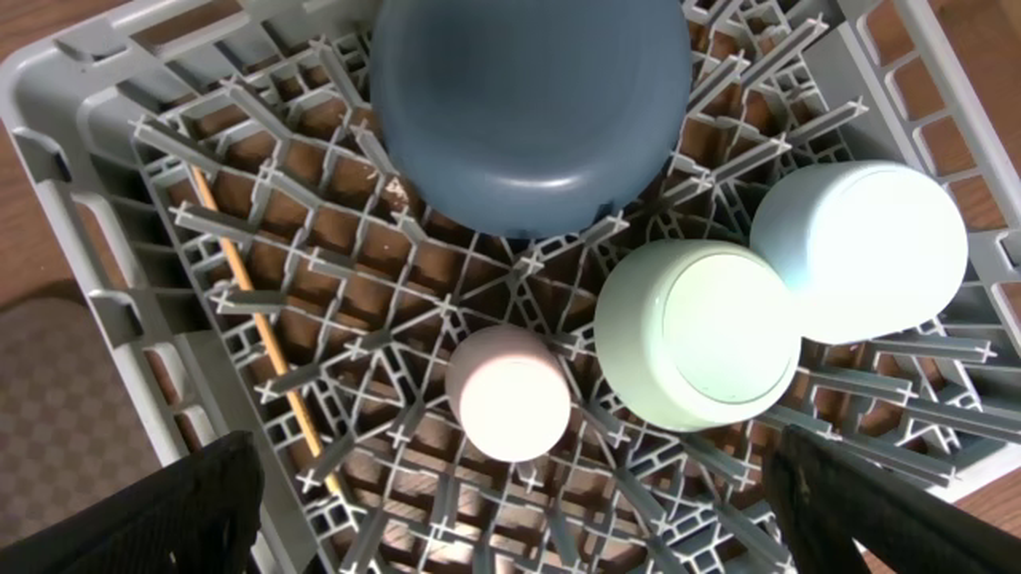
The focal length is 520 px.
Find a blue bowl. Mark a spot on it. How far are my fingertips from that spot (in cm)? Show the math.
Where the fingertips would meet: pixel (504, 474), depth ≈ 9.5 cm
Blue bowl: pixel (530, 88), depth ≈ 28.0 cm
Ahead = object depth - fingertip depth = 28.0 - 9.5 = 18.5 cm
Right of the fingertips ≈ 1.4 cm
Down from the fingertips ≈ -14.1 cm
Straight-line distance = √(ahead² + right² + down²) = √(18.5² + 1.4² + (-14.1)²) = 23.3 cm
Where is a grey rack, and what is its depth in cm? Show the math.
Pixel: (179, 78)
Edges: (82, 286), (1001, 286)
Size in pixels = 1001 - 82 = 919 px
True size ≈ 53.4 cm
Distance = focal length · true size / size in pixels = 520 · 53.4 / 919 = 30.2 cm
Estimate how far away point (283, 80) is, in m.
0.364
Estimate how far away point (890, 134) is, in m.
0.337
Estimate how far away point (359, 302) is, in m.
0.363
